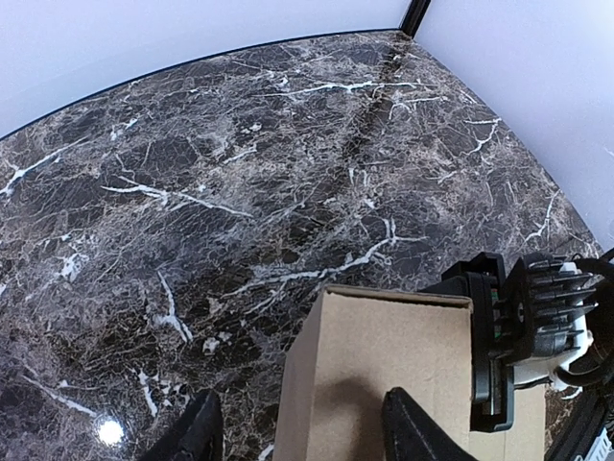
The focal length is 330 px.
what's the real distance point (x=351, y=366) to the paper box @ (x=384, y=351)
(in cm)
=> About 1.4 cm.
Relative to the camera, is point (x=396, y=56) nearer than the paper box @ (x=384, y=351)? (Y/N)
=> N.
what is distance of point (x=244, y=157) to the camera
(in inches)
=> About 14.2 in.
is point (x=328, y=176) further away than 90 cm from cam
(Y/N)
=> N.
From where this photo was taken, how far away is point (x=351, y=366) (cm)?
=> About 10.2 cm.
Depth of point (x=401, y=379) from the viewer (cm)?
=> About 10.4 cm.
